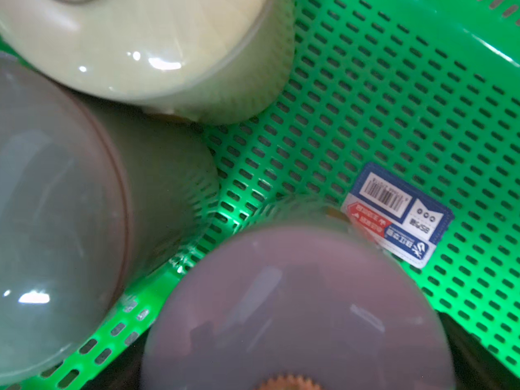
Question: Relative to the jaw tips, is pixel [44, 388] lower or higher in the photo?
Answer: lower

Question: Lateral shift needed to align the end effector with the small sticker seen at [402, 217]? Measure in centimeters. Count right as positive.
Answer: 5.5

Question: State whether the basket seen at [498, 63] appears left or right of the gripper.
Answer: right

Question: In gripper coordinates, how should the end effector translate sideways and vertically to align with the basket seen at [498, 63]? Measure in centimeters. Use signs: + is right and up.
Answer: (10.3, 7.2)

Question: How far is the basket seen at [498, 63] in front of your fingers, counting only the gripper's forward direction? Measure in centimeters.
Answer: 9.3

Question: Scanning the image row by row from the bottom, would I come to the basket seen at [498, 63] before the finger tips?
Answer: no

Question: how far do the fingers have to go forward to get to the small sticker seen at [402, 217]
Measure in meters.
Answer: 0.064

